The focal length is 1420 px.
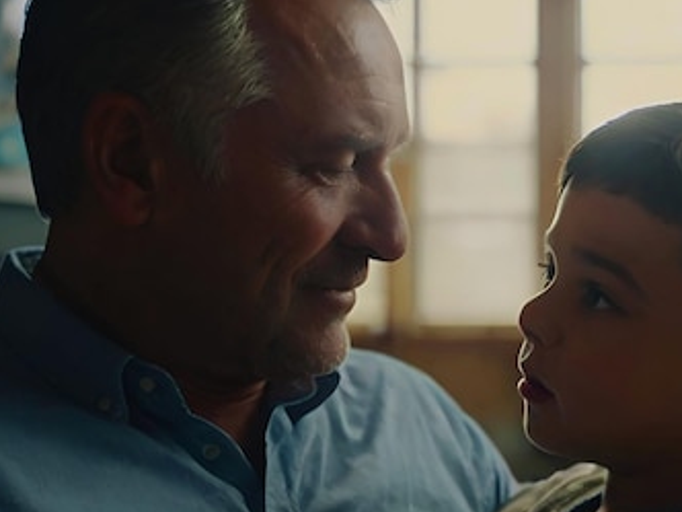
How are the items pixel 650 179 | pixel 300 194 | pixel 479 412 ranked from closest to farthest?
pixel 650 179, pixel 300 194, pixel 479 412

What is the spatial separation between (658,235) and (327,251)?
0.34 metres

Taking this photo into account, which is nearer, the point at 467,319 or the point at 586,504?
the point at 586,504

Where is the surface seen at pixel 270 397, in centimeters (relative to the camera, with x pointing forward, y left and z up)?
(136, 7, -13)

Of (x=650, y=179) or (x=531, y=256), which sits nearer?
(x=650, y=179)

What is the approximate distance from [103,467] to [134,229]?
252 mm

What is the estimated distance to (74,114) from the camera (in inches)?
53.2

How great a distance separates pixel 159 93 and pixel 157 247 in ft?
0.47

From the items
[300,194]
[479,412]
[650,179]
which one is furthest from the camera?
[479,412]

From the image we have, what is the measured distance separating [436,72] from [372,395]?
370cm

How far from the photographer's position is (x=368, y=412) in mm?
1456

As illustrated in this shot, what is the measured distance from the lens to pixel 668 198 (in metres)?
1.09

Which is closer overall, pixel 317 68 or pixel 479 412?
pixel 317 68

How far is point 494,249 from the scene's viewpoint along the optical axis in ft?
16.6

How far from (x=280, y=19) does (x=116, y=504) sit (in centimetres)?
47

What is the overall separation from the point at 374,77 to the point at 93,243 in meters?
0.31

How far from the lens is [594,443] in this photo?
1.13 m

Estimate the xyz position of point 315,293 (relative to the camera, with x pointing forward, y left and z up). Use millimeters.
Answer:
(1314, 23, -34)

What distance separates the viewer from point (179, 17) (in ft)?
4.31

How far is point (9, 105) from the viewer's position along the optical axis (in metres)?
4.33

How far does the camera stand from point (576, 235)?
1.13 m

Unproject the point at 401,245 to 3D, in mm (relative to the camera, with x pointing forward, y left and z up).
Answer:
(1322, -57, 10)

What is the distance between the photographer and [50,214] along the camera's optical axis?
1.40 meters
